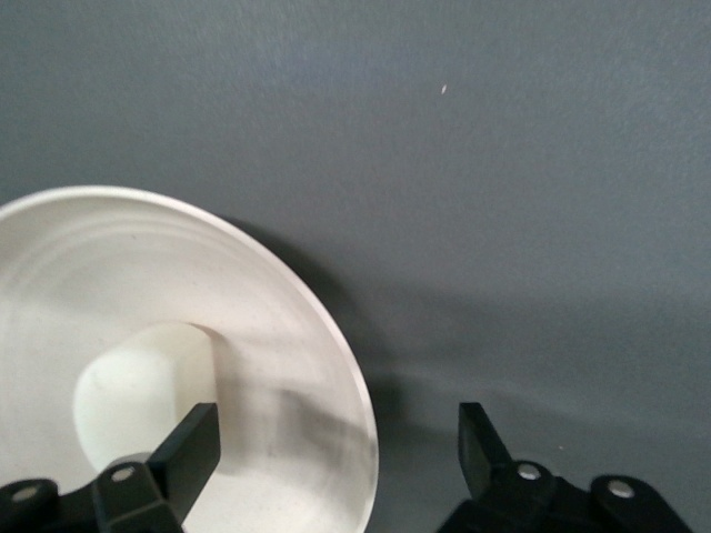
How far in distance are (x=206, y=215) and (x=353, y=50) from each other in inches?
3.19

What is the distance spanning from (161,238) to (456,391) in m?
0.136

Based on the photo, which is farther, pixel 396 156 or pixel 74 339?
pixel 74 339

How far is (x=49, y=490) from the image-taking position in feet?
0.336

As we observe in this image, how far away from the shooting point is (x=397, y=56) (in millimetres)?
156

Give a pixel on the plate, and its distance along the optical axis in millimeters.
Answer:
(167,268), 178 millimeters

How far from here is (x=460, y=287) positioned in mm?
172

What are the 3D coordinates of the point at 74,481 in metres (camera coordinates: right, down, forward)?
(-0.140, 0.105, 0.209)

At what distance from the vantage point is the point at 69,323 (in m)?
0.190

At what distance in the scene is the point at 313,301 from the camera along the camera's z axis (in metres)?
0.155

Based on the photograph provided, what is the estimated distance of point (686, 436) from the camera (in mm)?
175

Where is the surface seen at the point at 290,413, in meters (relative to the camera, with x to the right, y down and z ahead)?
(-0.030, 0.064, 0.188)

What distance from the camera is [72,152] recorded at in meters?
0.179

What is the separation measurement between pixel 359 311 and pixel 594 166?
0.105 m

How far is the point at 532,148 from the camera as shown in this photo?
15.8cm

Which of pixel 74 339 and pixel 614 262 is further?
pixel 74 339

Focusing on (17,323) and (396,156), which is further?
(17,323)

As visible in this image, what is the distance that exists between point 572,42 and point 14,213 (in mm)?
207
